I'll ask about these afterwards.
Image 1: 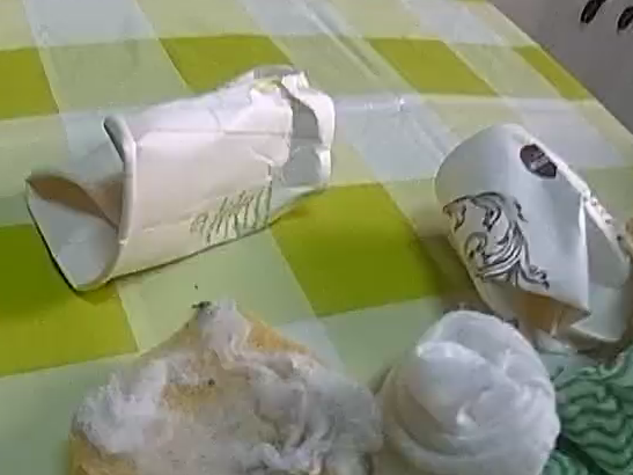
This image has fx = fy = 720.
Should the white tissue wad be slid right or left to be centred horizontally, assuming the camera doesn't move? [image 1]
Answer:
left
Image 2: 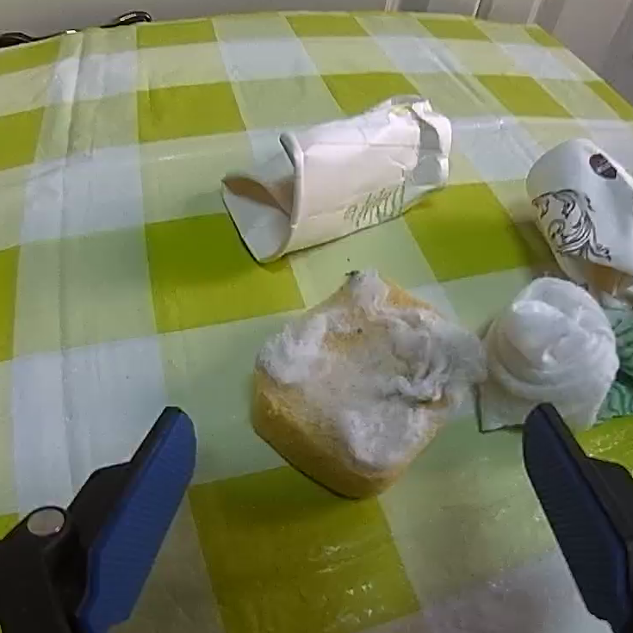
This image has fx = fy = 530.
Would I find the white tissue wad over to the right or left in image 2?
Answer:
right
